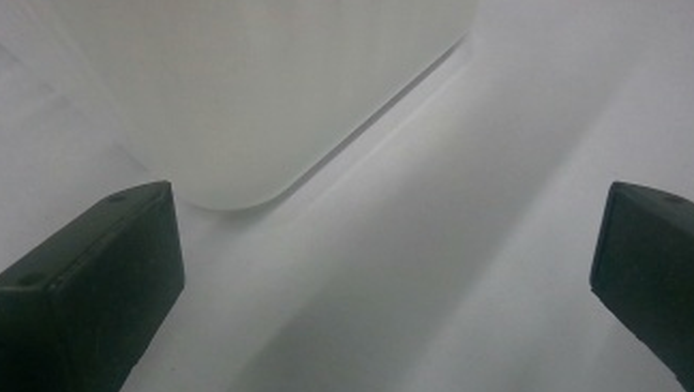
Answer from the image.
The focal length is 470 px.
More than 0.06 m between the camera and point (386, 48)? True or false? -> true
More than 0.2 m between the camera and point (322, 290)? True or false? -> false
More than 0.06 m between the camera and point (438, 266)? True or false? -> true
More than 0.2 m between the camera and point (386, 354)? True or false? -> false
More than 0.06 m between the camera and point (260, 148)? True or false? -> true
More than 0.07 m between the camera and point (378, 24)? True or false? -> true
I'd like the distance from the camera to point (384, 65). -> 0.145 m
